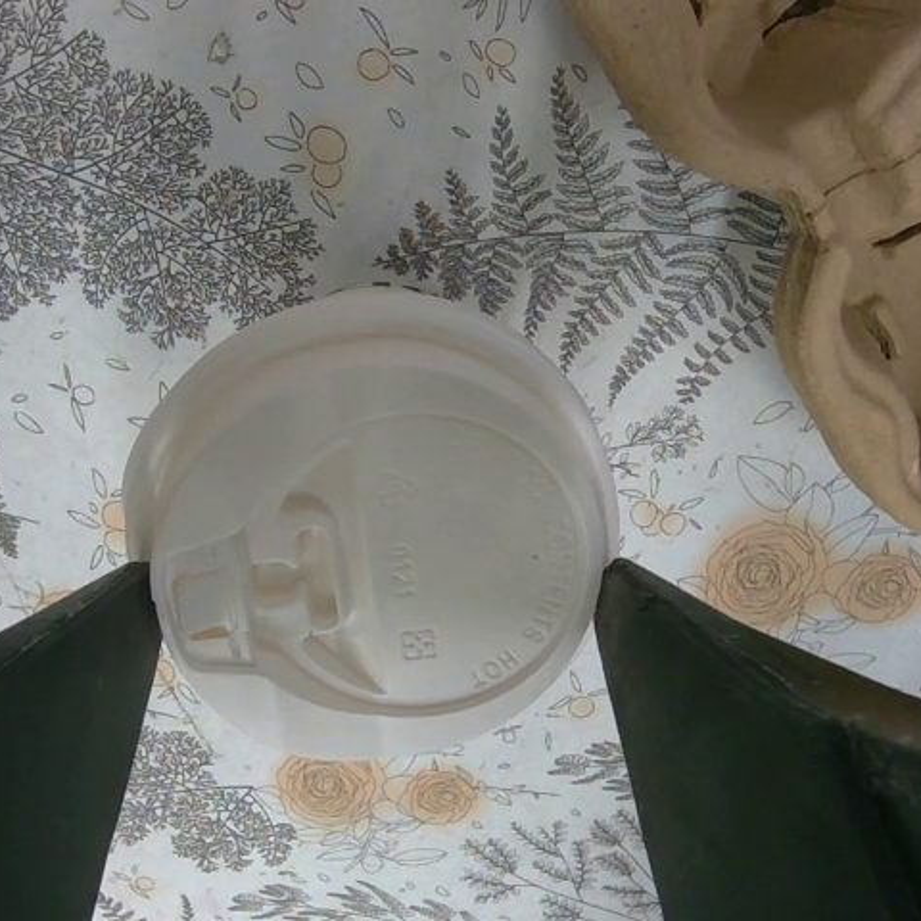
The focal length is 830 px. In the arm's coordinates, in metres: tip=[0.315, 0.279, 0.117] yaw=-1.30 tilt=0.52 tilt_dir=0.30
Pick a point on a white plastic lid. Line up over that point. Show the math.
White plastic lid: pixel (369, 488)
Where the gripper would land: (375, 571)
Error right in the picture ≈ -0.001 m
Error up in the picture ≈ 0.020 m
Picture right, in the arm's axes = (cos(yaw), sin(yaw)) = (cos(-1.30), sin(-1.30)) = (0.267, -0.964)
Picture up, in the arm's axes = (-sin(yaw), cos(yaw)) = (0.964, 0.267)
Move = error right * picture right + error up * picture up = -0.001 * (0.267, -0.964) + 0.020 * (0.964, 0.267) = (0.019, 0.006) m
Target = tip + move = (0.315, 0.279) + (0.019, 0.006) = (0.334, 0.285) m
Length of the move = sqrt(0.019^2 + 0.006^2) = 0.01992 m
Lined up before moving (within 0.02 m)? 0.01992 < 0.02, so yes
